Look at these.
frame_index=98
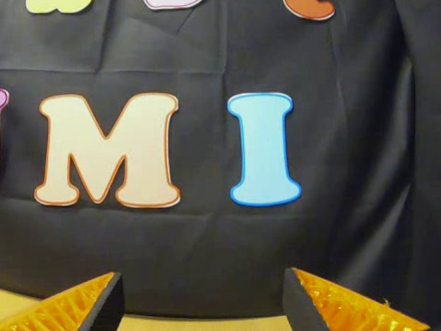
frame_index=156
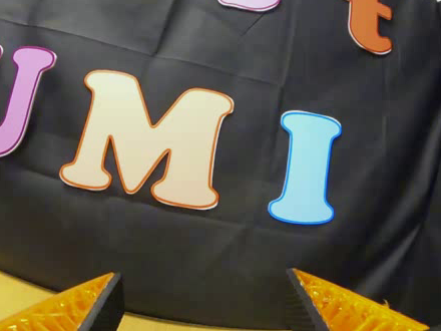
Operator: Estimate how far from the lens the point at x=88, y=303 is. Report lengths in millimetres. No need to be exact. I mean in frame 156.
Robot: about 121mm
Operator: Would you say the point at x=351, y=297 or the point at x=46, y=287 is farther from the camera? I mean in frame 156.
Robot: the point at x=46, y=287
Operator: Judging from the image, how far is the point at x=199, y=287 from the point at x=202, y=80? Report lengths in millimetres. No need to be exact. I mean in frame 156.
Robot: about 554mm
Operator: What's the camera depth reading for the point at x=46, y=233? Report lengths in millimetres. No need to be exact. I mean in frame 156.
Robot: about 641mm
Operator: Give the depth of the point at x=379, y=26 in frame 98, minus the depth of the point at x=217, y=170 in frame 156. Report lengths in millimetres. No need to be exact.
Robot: 132mm
